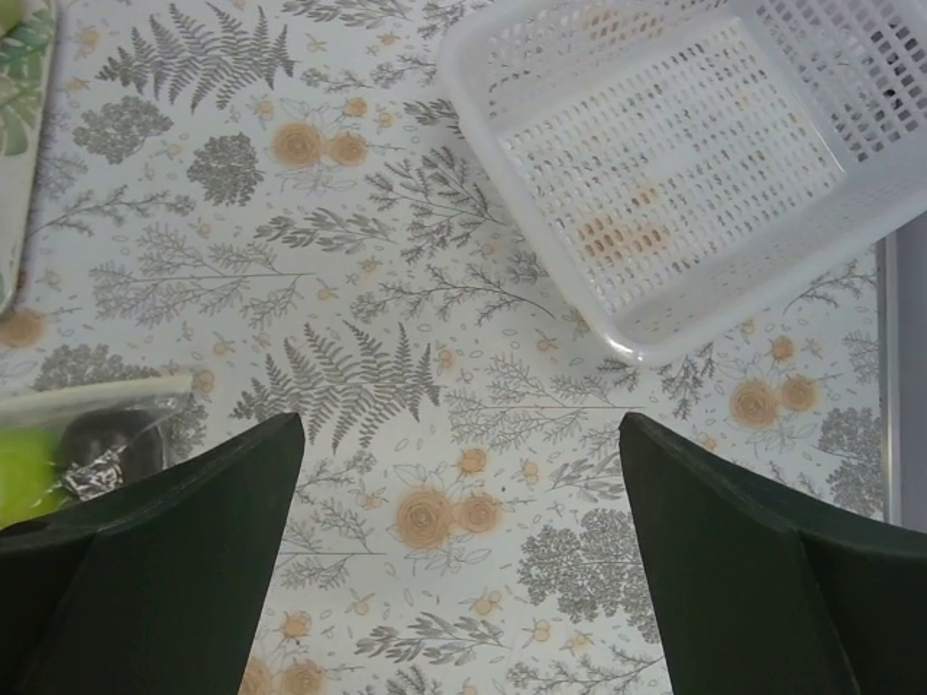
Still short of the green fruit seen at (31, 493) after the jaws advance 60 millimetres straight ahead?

yes

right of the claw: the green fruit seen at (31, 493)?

no

